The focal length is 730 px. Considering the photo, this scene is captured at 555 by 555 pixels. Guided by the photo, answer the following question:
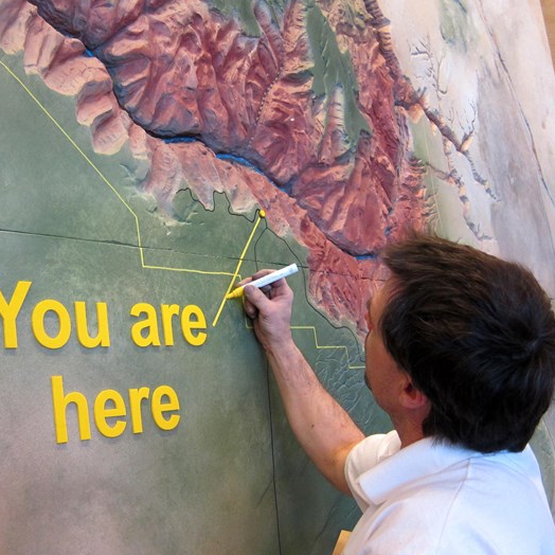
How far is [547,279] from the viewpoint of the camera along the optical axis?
2.69m

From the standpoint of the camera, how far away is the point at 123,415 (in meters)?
1.01

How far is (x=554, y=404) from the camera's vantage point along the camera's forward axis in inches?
94.1

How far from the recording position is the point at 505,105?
8.94 feet

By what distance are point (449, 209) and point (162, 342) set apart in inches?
50.1

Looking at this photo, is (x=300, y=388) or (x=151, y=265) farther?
(x=300, y=388)

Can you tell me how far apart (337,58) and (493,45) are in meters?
1.28

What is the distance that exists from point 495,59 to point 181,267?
2.00m

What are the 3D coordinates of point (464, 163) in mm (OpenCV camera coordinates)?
(585, -357, 2290)

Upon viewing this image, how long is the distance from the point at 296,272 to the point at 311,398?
0.85 feet

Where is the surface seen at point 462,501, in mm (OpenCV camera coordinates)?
(235, 284, 933)

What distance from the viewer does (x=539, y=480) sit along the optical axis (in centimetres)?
111

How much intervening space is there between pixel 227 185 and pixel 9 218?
0.46 m

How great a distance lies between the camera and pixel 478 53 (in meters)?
2.56

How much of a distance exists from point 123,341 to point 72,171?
0.82ft

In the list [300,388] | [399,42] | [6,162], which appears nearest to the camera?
[6,162]

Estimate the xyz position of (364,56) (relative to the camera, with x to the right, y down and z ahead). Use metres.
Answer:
(0.22, -0.56, 1.84)

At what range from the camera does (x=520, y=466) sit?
1.06 meters

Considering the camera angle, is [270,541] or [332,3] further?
[332,3]

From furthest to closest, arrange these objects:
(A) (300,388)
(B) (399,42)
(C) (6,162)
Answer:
1. (B) (399,42)
2. (A) (300,388)
3. (C) (6,162)

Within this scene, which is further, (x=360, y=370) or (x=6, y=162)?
(x=360, y=370)

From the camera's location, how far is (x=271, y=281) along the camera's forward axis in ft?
4.16

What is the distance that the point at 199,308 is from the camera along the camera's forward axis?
46.5 inches
